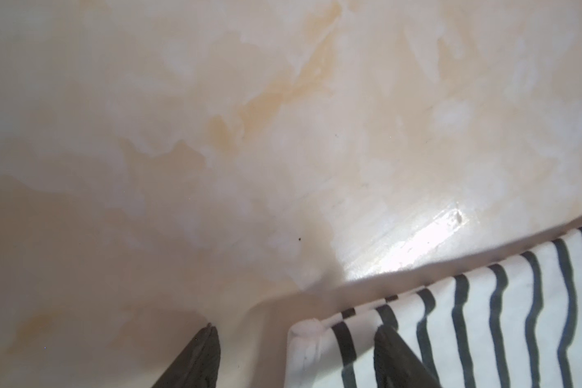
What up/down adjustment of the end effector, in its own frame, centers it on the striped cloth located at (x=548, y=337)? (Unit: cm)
Down: 3.5 centimetres
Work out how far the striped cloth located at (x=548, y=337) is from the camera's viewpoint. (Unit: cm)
13.7 centimetres
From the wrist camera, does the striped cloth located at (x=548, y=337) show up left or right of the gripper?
Right
